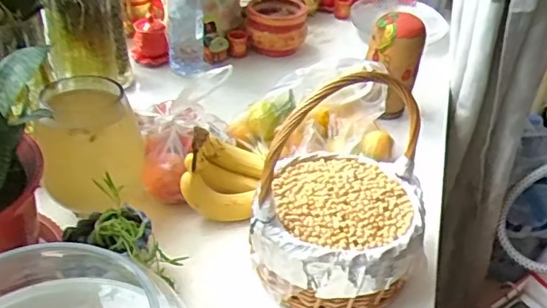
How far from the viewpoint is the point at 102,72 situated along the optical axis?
2.923 feet

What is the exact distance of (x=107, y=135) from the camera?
0.668m

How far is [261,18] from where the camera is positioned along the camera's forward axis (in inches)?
46.44

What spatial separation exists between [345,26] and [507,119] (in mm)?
440

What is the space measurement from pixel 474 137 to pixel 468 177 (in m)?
0.100

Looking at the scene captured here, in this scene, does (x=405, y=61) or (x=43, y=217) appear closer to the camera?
(x=43, y=217)

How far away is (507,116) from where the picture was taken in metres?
1.174

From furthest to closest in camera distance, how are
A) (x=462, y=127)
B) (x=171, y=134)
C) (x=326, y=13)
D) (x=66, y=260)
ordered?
(x=326, y=13) > (x=462, y=127) > (x=171, y=134) > (x=66, y=260)

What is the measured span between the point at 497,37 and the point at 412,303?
626 millimetres

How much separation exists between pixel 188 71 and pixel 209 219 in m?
0.434

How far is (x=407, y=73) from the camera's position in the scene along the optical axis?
97.6 centimetres

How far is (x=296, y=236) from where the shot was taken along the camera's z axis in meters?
0.604

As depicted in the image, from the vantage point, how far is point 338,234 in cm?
61.1

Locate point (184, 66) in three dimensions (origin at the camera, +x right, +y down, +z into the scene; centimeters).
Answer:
(-17.5, -17.2, 109.1)

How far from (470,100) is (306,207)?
622 mm

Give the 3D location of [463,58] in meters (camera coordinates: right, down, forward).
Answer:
(0.392, -0.197, 1.152)

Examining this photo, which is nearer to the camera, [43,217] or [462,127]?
[43,217]

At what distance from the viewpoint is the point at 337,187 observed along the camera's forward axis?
0.669 metres

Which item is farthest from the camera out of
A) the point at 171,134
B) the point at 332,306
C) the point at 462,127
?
the point at 462,127

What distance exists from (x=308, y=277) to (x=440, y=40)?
2.895 feet

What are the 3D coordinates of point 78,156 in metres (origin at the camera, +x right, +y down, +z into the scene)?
(-0.233, 0.003, 0.665)

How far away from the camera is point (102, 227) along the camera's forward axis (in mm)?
609

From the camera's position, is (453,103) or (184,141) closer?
(184,141)
